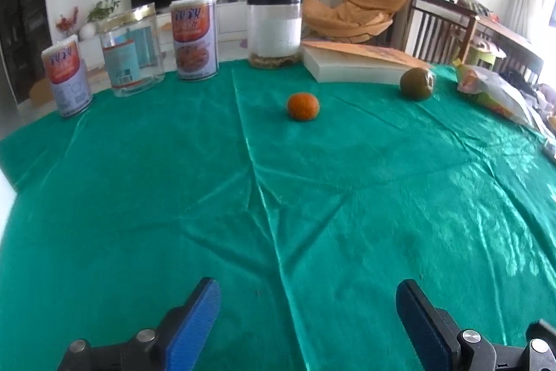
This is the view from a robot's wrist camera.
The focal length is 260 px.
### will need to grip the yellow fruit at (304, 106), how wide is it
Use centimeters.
Just about 3.2 centimetres.

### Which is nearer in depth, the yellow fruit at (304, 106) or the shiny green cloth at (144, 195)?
The shiny green cloth is in front.

